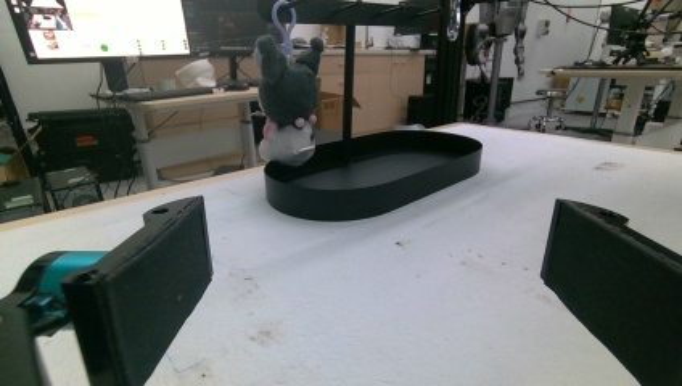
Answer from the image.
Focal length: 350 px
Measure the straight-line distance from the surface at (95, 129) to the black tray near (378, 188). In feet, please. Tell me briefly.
8.5 ft or so.

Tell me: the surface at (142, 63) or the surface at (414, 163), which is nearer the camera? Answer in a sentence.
The surface at (414, 163) is closest.

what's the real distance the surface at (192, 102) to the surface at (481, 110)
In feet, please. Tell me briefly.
Looks like 10.0 ft.

